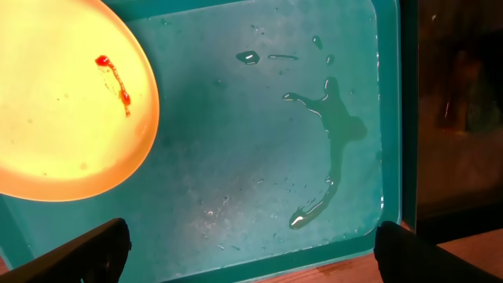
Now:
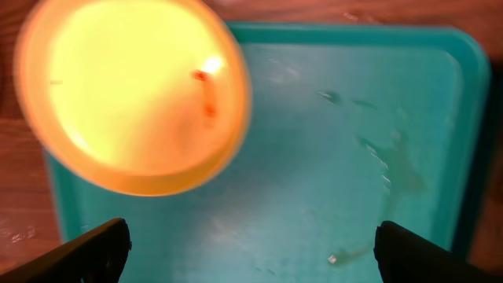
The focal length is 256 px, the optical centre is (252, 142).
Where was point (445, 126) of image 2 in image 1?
[372, 64]
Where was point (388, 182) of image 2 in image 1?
[327, 132]
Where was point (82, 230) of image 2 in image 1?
[29, 249]
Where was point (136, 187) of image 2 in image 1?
[68, 192]
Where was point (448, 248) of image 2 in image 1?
[401, 185]
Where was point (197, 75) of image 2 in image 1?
[103, 61]
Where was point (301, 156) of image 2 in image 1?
[234, 124]
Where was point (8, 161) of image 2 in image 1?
out of view
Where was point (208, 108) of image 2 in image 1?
[123, 94]
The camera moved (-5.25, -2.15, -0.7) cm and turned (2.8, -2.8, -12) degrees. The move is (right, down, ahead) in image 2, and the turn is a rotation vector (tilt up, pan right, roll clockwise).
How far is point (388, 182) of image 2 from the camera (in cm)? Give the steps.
Same point in image 1: (327, 132)
Lens distortion: small
Corrected for the turn = (327, 132) rotated by (-2.8, 2.8, 12) degrees = (340, 162)
Parallax in x = 340 - 388 = -48 px
Pixels from centre = 340 - 252 = 88 px
Depth = (focal length * move right - pixels from centre * move ahead) / parallax = (256 * (-5.25) - 88 * (-0.7)) / (-48) = (-1344 - (-61.6)) / (-48) = -1282.4 / (-48) = 26.7 cm
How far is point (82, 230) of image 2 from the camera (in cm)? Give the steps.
Same point in image 1: (29, 249)
Lens distortion: small
Corrected for the turn = (29, 249) rotated by (-2.8, 2.8, 12) degrees = (29, 212)
Parallax in x = 29 - 82 = -53 px
Pixels from centre = 29 - 252 = -223 px
Depth = (focal length * move right - pixels from centre * move ahead) / parallax = (256 * (-5.25) - (-223) * (-0.7)) / (-53) = (-1344 - 156.1) / (-53) = -1500.1 / (-53) = 28.3 cm
